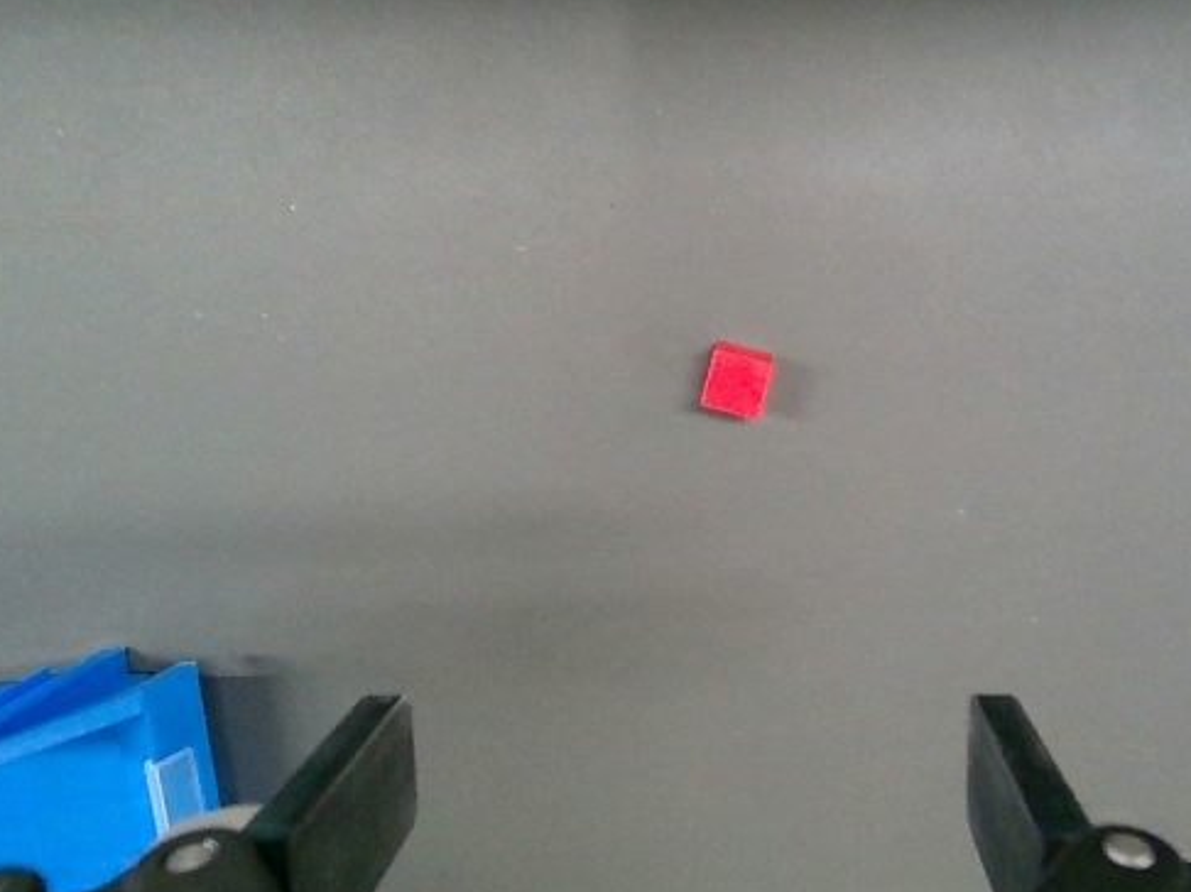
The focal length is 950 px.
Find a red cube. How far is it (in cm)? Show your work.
Pixel: (736, 390)
Opposite edges: (729, 415), (745, 348)
Span in the image = √((745 − 729)² + (415 − 348)²) = 69 px
True span ≈ 4.2 cm
Depth = focal length × true span ÷ span in the image = 950 × 4.2 ÷ 69 = 57.8 cm
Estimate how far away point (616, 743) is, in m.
0.633
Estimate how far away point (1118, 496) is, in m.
0.599
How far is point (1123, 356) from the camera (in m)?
0.586
